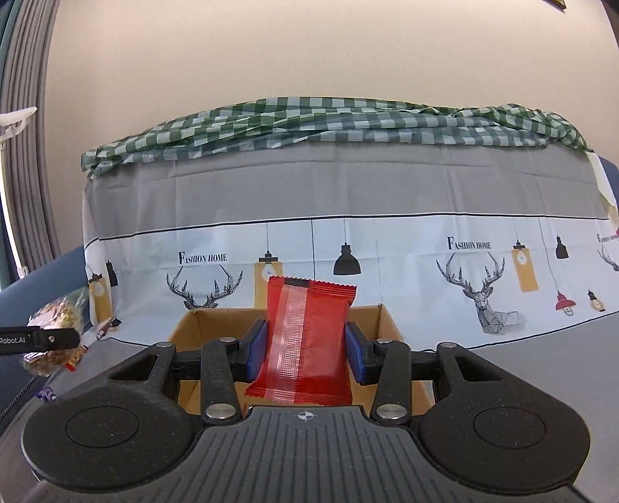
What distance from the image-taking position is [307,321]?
13.5 cm

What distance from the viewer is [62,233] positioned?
2.691 feet

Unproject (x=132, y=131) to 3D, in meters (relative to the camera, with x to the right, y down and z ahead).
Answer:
(-0.550, -0.405, 0.730)

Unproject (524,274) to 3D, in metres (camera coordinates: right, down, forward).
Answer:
(0.518, 0.035, 0.546)

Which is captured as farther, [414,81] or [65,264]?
[414,81]

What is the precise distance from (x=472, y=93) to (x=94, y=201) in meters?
1.128

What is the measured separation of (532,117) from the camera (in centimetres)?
60.4

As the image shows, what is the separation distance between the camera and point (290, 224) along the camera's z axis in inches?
24.18

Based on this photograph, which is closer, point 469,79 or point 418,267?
point 418,267

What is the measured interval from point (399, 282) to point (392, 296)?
33mm

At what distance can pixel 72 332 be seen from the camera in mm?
183

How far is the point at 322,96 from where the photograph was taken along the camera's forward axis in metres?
0.718

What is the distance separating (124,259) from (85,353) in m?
0.261

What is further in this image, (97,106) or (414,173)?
(97,106)

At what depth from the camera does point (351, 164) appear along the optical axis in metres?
0.610

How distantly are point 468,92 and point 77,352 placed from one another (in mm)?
1236

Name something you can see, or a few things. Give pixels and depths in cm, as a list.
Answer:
- red snack packet (310, 341): 12.9 cm
- open cardboard box (201, 325): 39.8 cm

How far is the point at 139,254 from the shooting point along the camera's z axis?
2.039 feet
